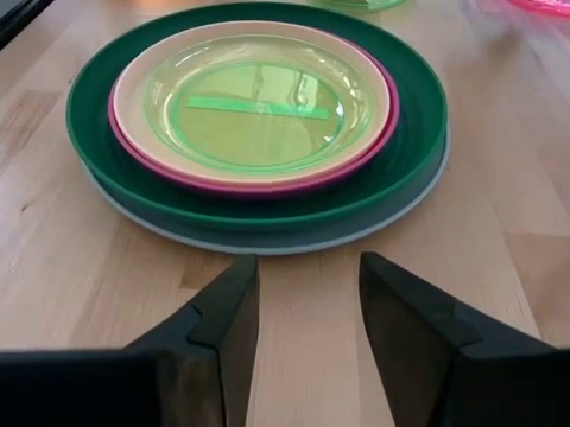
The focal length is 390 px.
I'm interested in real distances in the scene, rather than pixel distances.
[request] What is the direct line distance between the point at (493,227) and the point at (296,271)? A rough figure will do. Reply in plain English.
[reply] The straight-line distance between the point at (493,227) and the point at (296,271) is 125 mm.
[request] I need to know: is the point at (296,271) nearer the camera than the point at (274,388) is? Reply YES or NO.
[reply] NO
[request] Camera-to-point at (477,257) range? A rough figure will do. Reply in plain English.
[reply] From the lens, the point at (477,257) is about 222 mm away.
